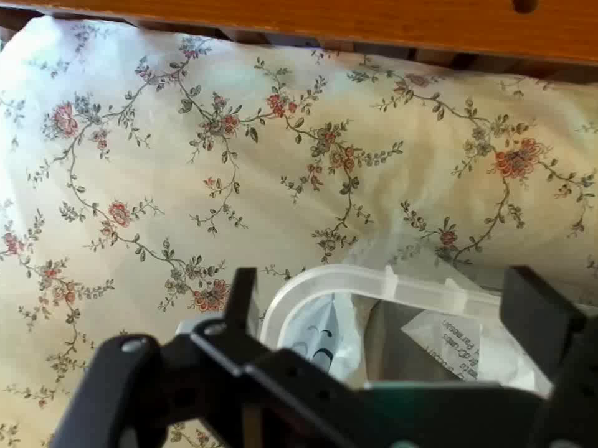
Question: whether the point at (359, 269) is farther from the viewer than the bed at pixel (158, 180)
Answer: no

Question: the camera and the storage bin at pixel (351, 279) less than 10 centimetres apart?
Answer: no

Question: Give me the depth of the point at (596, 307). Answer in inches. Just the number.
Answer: 18.7

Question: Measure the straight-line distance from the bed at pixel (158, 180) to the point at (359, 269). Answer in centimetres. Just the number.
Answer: 35.4

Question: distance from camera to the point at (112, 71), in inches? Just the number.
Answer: 20.1

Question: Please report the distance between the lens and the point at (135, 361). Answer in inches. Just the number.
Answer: 3.9

